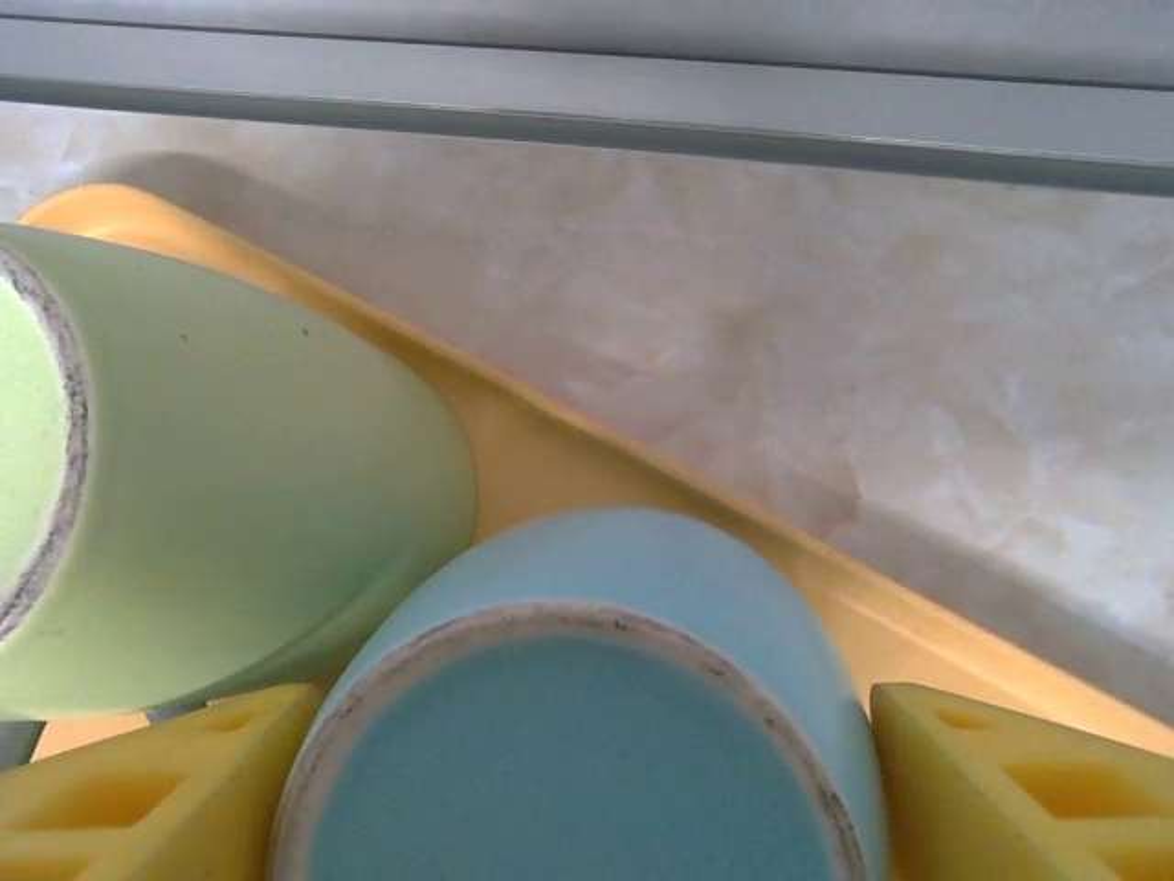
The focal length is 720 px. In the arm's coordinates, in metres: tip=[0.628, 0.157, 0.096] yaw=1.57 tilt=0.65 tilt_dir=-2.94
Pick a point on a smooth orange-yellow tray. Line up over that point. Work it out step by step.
Smooth orange-yellow tray: pixel (547, 459)
Going straight down, the gripper lands at: (592, 721)
Error right in the picture ~ -0.021 m
Error up in the picture ~ 0.047 m
Picture right, in the arm's axes = (cos(yaw), sin(yaw)) = (cos(1.57), sin(1.57)) = (0.001, 1.000)
Picture up, in the arm's axes = (-sin(yaw), cos(yaw)) = (-1.000, 0.001)
Move = error right * picture right + error up * picture up = -0.021 * (0.001, 1.000) + 0.047 * (-1.000, 0.001) = (-0.047, -0.021) m
Goal = tip + move = (0.628, 0.157) + (-0.047, -0.021) = (0.581, 0.136) m
Length of the move = sqrt((-0.047)**2 + (-0.021)**2) = 0.051 m
Lined up to begin with (within 0.02 m)? 0.051 >= 0.02, so no
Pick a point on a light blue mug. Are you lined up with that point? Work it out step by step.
Light blue mug: pixel (609, 698)
Going straight down, the gripper lands at: (592, 721)
Error right in the picture ~ 0.006 m
Error up in the picture ~ 0.007 m
Picture right, in the arm's axes = (cos(yaw), sin(yaw)) = (cos(1.57), sin(1.57)) = (0.001, 1.000)
Picture up, in the arm's axes = (-sin(yaw), cos(yaw)) = (-1.000, 0.001)
Move = error right * picture right + error up * picture up = 0.006 * (0.001, 1.000) + 0.007 * (-1.000, 0.001) = (-0.007, 0.006) m
Goal = tip + move = (0.628, 0.157) + (-0.007, 0.006) = (0.621, 0.163) m
Length of the move = sqrt((-0.007)**2 + 0.006**2) = 0.009 m
Lined up (within 0.02 m)? 0.009 < 0.02, so yes
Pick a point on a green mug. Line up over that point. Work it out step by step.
Green mug: pixel (233, 481)
Going straight down, the gripper lands at: (592, 721)
Error right in the picture ~ -0.046 m
Error up in the picture ~ 0.031 m
Picture right, in the arm's axes = (cos(yaw), sin(yaw)) = (cos(1.57), sin(1.57)) = (0.001, 1.000)
Picture up, in the arm's axes = (-sin(yaw), cos(yaw)) = (-1.000, 0.001)
Move = error right * picture right + error up * picture up = -0.046 * (0.001, 1.000) + 0.031 * (-1.000, 0.001) = (-0.031, -0.046) m
Goal = tip + move = (0.628, 0.157) + (-0.031, -0.046) = (0.597, 0.111) m
Length of the move = sqrt((-0.031)**2 + (-0.046)**2) = 0.055 m
Lined up to begin with (within 0.02 m)? 0.055 >= 0.02, so no
